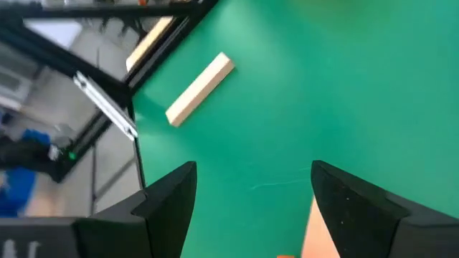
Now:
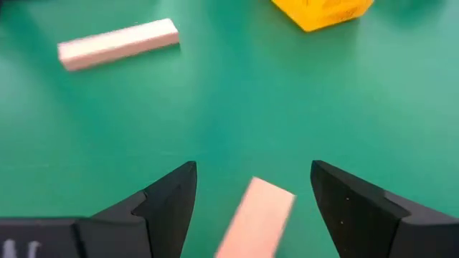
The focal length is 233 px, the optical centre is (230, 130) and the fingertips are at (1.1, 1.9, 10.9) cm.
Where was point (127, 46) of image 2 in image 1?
[202, 91]
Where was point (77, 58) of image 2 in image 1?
[177, 116]
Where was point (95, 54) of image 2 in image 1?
[186, 108]
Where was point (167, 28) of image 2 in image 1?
[222, 61]
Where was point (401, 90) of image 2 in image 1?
out of view
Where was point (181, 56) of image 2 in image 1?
[241, 77]
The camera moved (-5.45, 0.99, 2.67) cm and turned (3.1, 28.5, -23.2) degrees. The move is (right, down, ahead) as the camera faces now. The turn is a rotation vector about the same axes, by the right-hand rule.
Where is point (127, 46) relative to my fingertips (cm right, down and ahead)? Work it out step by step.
Match in image 1: (202, 91)
Lens distortion: small
Without the rotation = (202, 91) rotated by (-3.1, -28.5, 23.2) degrees = (90, 62)
Shift in x = 90 - 127 = -37 px
Pixels from centre = 90 - 230 = -140 px
Depth = (focal length * move right - pixels from centre * move ahead) / shift = (233 * (-5.45) - (-140) * 2.67) / (-37) = (-1269.85 - (-373.8)) / (-37) = -896.05 / (-37) = 24.2 cm
Right of the camera ~ -10.9 cm
Down from the camera ~ -8.8 cm
From the fingertips = (right, down, depth) - fingertips = (-10.9, -8.8, 24.2) - (1.1, 1.9, 10.9) = (-12.0, -10.7, 13.3) cm
Would closing now pinch that exact spot? no
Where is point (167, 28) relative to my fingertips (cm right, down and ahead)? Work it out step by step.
Match in image 1: (222, 61)
Lens distortion: small
Without the rotation = (222, 61) rotated by (-3.1, -28.5, 23.2) degrees = (129, 45)
Shift in x = 129 - 167 = -38 px
Pixels from centre = 129 - 230 = -101 px
Depth = (focal length * move right - pixels from centre * move ahead) / shift = (233 * (-5.45) - (-101) * 2.67) / (-38) = (-1269.85 - (-269.67)) / (-38) = -1000.18 / (-38) = 26.3 cm
Right of the camera ~ -7.2 cm
Down from the camera ~ -11.7 cm
From the fingertips = (right, down, depth) - fingertips = (-7.2, -11.7, 26.3) - (1.1, 1.9, 10.9) = (-8.3, -13.6, 15.4) cm
Would closing now pinch that exact spot? no
